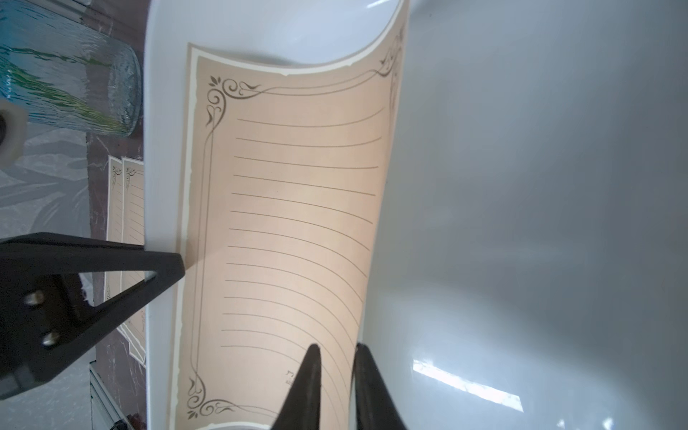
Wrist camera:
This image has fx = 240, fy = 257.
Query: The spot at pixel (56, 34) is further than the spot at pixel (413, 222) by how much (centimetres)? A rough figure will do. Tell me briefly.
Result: 14 cm.
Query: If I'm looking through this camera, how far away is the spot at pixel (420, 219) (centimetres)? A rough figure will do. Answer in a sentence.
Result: Its depth is about 12 cm.
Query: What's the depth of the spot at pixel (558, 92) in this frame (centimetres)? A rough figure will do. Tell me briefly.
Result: 9 cm.
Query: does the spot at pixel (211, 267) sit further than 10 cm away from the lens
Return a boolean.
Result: True
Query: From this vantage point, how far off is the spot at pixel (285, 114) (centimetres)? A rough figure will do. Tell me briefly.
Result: Approximately 15 cm.
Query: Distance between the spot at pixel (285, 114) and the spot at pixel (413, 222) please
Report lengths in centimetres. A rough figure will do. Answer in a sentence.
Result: It's about 10 cm.
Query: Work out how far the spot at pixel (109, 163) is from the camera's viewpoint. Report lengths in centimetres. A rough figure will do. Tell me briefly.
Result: Roughly 41 cm.
